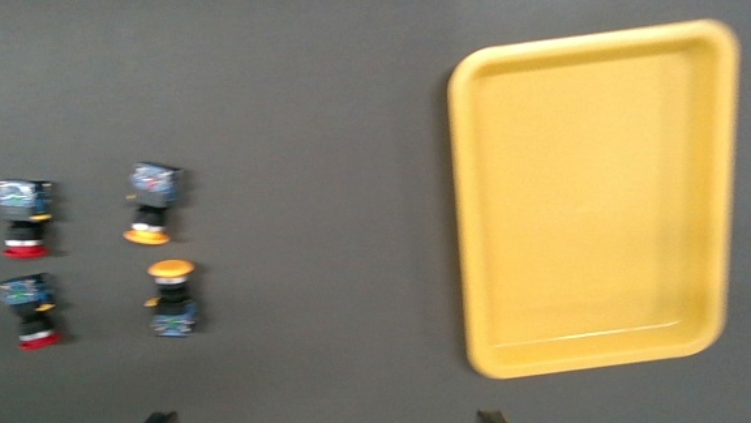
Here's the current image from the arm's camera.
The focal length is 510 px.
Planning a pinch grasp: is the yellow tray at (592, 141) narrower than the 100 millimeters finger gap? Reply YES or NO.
NO

